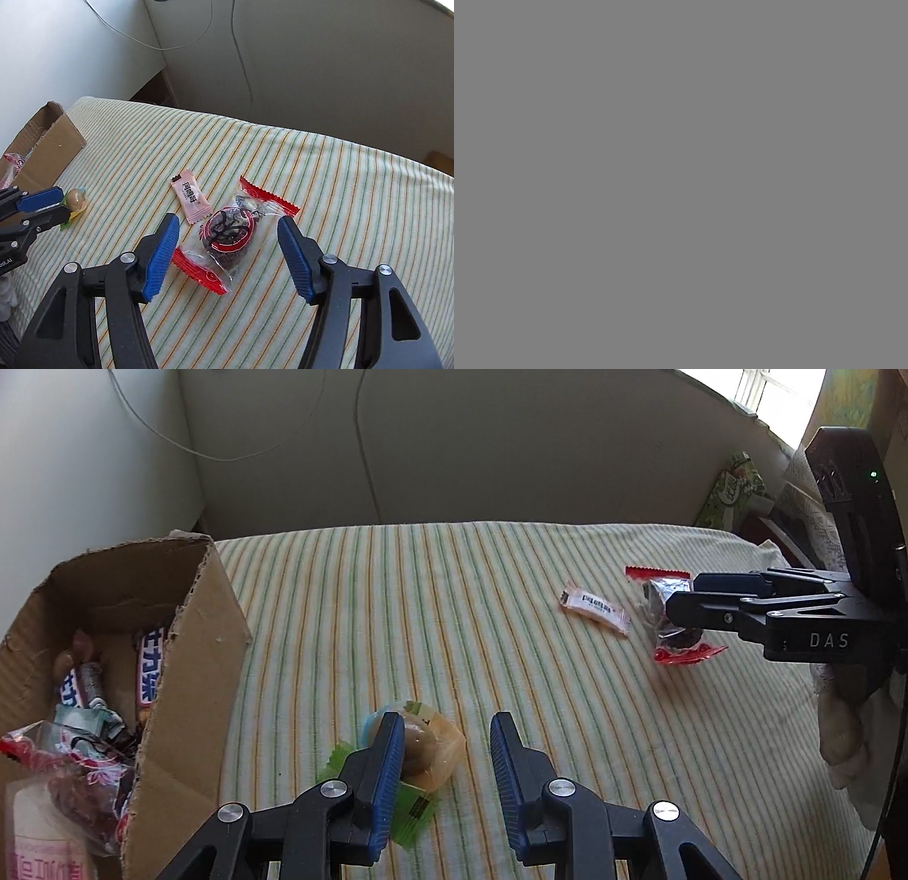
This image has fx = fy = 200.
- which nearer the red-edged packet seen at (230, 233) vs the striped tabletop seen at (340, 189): red-edged packet
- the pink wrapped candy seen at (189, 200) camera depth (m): 0.168
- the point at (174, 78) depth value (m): 0.636
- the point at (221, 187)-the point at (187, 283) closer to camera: point at (187, 283)
